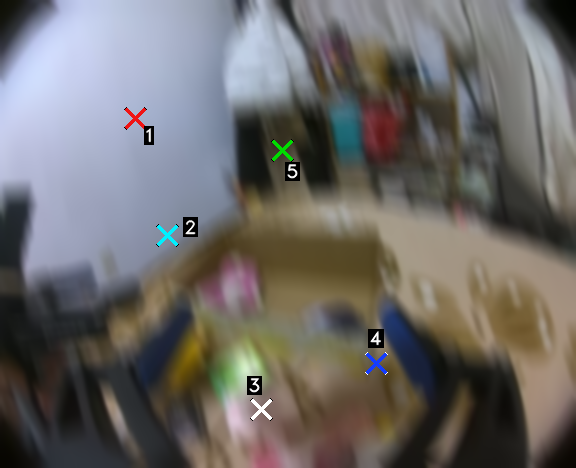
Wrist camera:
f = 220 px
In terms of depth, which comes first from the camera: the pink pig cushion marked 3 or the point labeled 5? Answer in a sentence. The pink pig cushion marked 3 is nearer the lens.
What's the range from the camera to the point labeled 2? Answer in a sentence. It's about 116.8 cm away.
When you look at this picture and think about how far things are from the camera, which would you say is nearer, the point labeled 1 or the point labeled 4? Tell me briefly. The point labeled 4, I think.
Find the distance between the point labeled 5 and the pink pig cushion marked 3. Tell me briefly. Roughly 120.6 cm.
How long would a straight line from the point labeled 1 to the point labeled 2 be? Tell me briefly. About 70.0 cm, straight-line.
